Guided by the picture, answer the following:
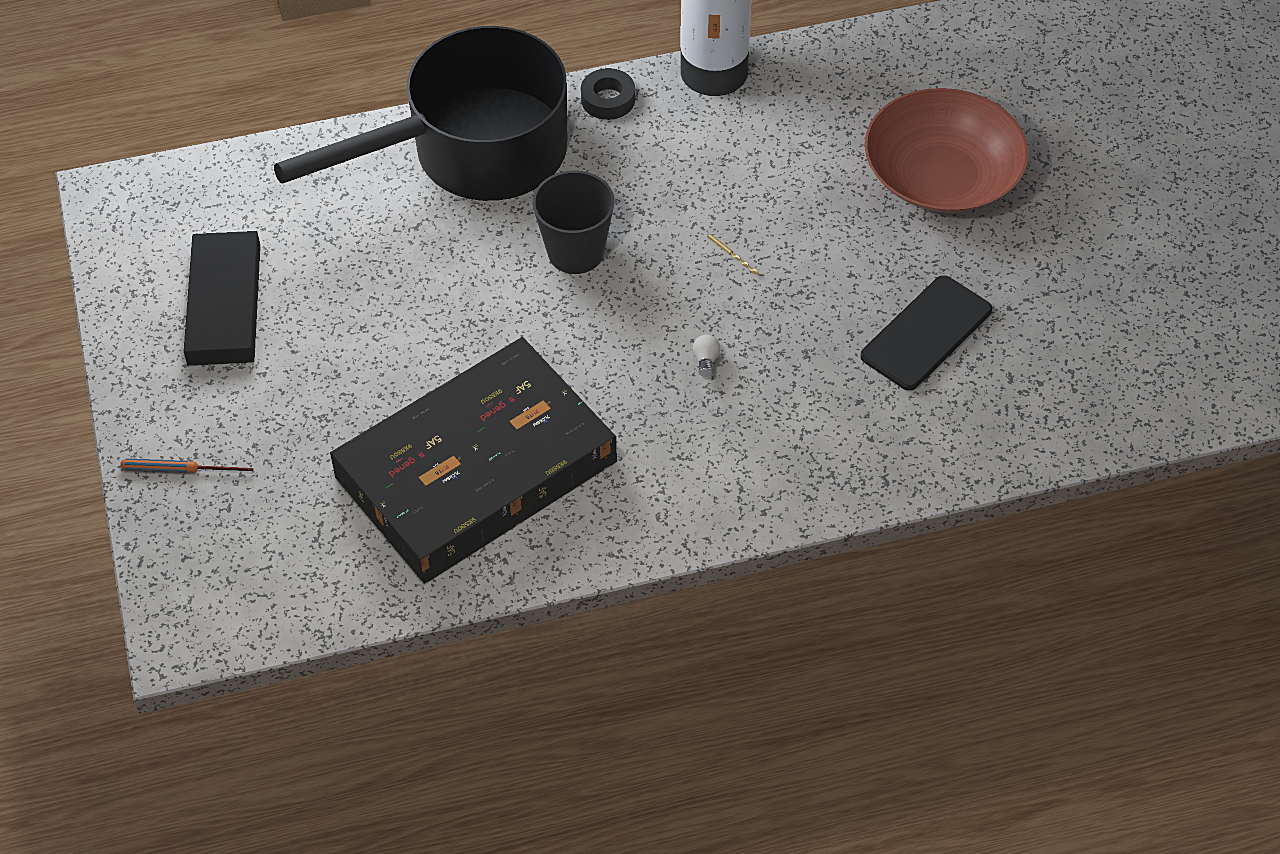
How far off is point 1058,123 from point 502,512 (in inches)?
31.34

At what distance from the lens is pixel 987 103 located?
242.3cm

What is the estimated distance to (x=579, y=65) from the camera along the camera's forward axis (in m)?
3.369

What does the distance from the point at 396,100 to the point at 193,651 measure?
1429 mm

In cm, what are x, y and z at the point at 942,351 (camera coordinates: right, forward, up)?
(30.7, 226.9, 7.7)

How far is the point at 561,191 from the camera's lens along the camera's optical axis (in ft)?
7.639

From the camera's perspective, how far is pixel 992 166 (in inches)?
94.97

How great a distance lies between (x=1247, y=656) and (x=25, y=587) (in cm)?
154.0

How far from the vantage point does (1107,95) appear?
8.147ft

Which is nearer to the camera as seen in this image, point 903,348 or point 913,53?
point 903,348

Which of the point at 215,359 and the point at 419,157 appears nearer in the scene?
the point at 215,359

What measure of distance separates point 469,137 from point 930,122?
50.4 centimetres

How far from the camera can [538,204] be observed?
7.562 ft

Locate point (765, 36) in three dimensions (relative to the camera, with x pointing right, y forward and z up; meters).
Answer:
(0.143, 2.540, 0.444)

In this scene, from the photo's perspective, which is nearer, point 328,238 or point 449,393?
point 449,393

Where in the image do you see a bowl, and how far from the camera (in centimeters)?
(946, 149), 243.3 centimeters

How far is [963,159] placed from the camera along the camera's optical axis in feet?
7.954

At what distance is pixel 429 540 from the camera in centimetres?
209.8

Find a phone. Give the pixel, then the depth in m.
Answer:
(926, 332), 2.283 m
